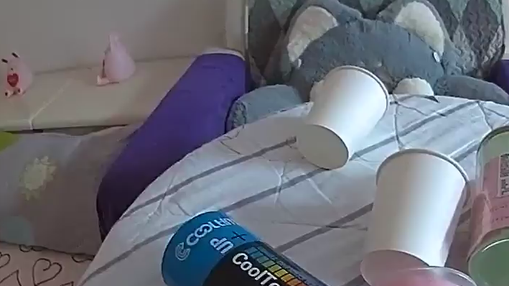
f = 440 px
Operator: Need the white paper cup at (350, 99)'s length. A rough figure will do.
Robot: 108 mm.
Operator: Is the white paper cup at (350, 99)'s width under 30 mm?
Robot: No.
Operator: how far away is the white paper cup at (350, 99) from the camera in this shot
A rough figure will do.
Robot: 415 mm.
